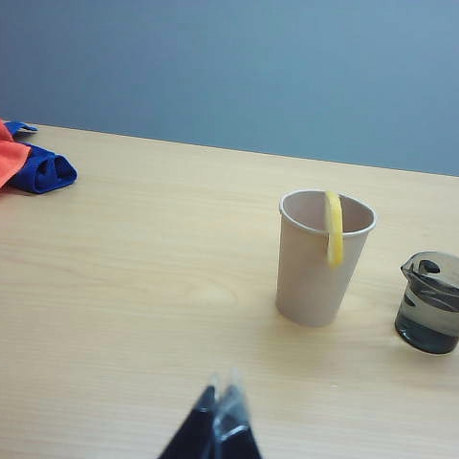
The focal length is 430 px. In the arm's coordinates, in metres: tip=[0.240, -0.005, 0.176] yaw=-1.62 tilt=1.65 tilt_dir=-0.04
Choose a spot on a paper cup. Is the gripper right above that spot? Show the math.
Paper cup: pixel (316, 259)
Spot straight below the gripper: below the picture
Offset right in the picture ≈ 0.052 m
Offset up in the picture ≈ 0.199 m
Picture right, in the arm's axes = (cos(yaw), sin(yaw)) = (cos(-1.62), sin(-1.62)) = (-0.049, -0.999)
Picture up, in the arm's axes = (-sin(yaw), cos(yaw)) = (0.999, -0.049)
Move = offset right × picture right + offset up × picture up = 0.052 × (-0.049, -0.999) + 0.199 × (0.999, -0.049) = (0.196, -0.062) m
Goal = tip + move = (0.240, -0.005) + (0.196, -0.062) = (0.436, -0.067) m
Length of the move = √(0.196² + (-0.062)²) = 0.206 m
Lined up (within 0.02 m)? 0.206 ≥ 0.02, so no
